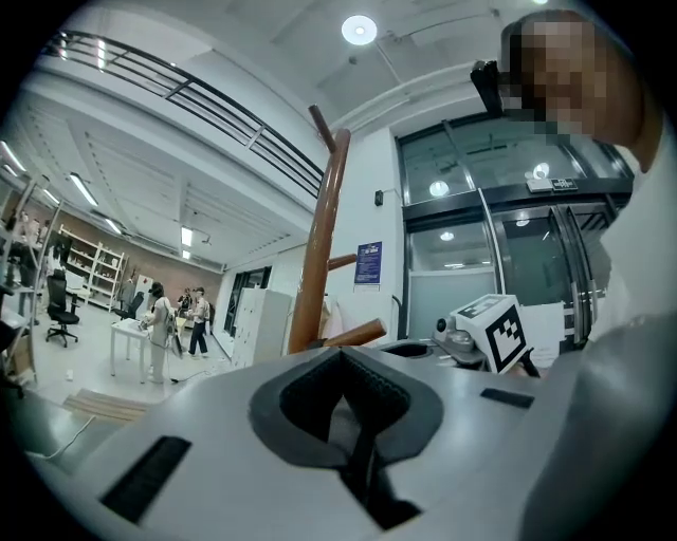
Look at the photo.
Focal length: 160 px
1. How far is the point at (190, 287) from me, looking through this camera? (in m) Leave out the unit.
4.58
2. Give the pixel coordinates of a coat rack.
(316, 254)
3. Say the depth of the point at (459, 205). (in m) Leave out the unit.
1.44
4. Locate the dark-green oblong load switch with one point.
dark-green oblong load switch not visible
